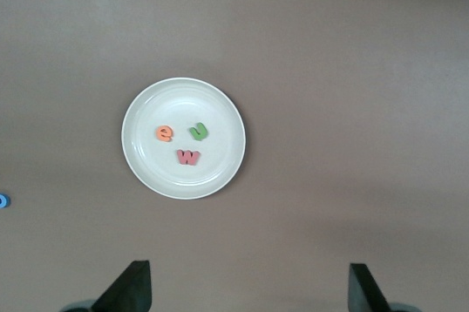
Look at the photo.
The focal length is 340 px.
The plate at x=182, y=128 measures 19.8 cm across.
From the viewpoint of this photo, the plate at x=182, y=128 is 55.8 cm away.
